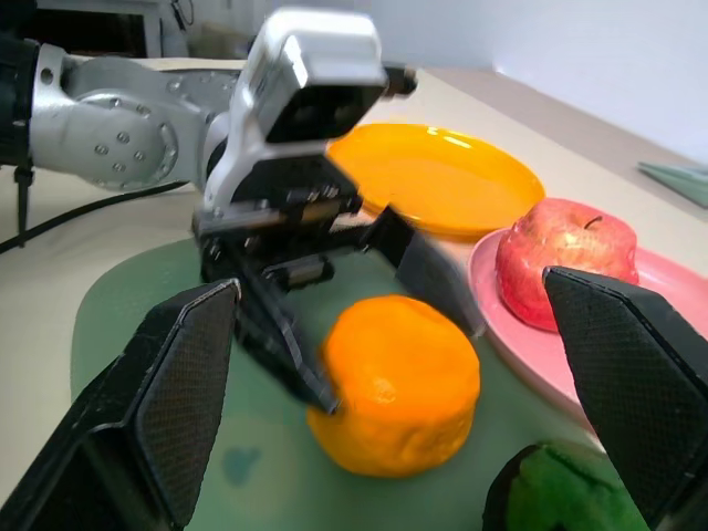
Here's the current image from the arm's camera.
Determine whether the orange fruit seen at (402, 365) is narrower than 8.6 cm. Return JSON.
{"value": true}

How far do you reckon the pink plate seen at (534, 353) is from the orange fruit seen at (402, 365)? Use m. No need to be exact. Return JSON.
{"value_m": 0.12}

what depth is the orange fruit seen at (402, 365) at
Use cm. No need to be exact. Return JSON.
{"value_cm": 16}

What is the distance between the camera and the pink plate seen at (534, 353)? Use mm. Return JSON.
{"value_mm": 243}

